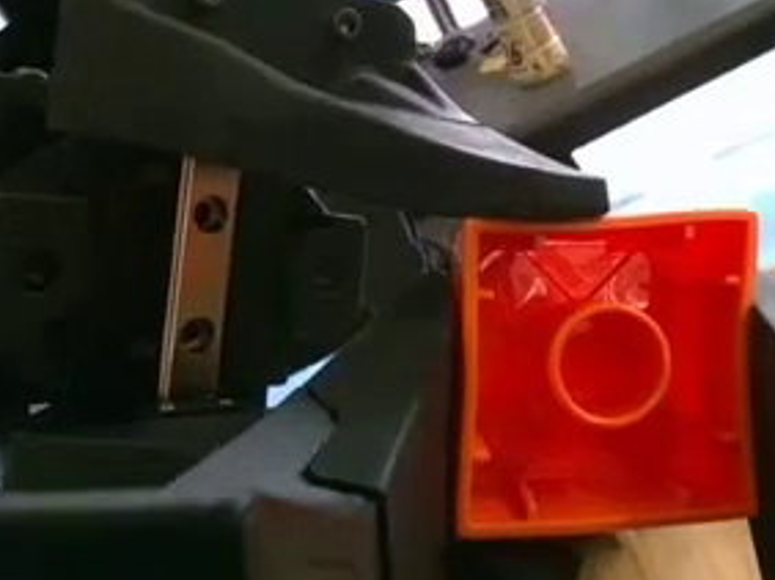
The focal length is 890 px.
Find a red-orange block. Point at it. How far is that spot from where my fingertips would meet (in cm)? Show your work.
Where the fingertips would meet: pixel (586, 313), depth ≈ 10.9 cm
Red-orange block: pixel (608, 347), depth ≈ 9.3 cm
Ahead = object depth − fingertip depth = 9.3 − 10.9 = -1.6 cm
Right of the fingertips ≈ 0.1 cm
Down from the fingertips ≈ 0.1 cm
Straight-line distance = √(ahead² + right² + down²) = √((-1.6)² + 0.1² + 0.1²) = 1.6 cm
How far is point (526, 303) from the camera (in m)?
0.093
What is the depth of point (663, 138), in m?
3.487
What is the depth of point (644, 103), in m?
0.928
